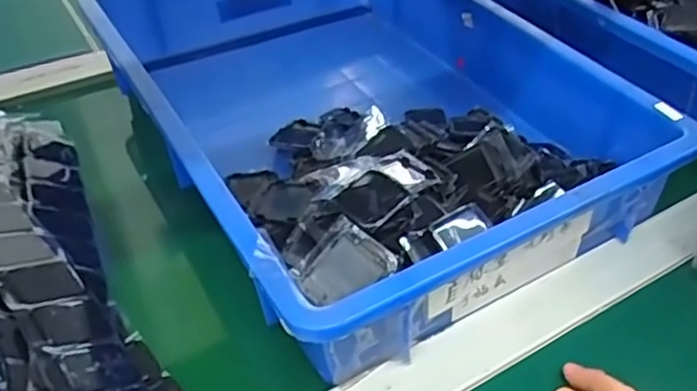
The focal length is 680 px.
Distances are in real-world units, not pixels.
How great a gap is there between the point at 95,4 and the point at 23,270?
0.273 m

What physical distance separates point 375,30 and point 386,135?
10.12 inches

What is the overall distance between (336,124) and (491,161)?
0.506 feet

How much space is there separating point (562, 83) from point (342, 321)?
0.953 feet

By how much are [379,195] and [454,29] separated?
0.281 meters

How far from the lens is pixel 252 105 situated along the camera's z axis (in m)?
0.656

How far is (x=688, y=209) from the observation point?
424mm

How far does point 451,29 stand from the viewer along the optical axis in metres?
0.610

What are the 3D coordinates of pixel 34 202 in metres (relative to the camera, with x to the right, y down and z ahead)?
(-0.204, 0.005, 0.474)

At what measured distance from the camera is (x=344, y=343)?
35.5cm

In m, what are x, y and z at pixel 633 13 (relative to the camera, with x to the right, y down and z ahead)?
(0.233, -0.150, 0.534)

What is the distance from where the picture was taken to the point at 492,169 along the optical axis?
0.433 m

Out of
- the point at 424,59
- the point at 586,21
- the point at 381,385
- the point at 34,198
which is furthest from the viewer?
the point at 424,59

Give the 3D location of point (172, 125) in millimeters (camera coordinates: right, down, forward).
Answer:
(-108, -44, 442)

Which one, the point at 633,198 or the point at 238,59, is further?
the point at 238,59

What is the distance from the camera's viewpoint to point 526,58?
53.2cm

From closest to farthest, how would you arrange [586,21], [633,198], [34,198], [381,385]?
[381,385] → [633,198] → [34,198] → [586,21]

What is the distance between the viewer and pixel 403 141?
0.493 metres

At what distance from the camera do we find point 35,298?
391 mm

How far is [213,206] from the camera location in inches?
15.23

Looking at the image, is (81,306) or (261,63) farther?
(261,63)

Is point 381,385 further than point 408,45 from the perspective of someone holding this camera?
No

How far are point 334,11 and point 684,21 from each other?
359mm
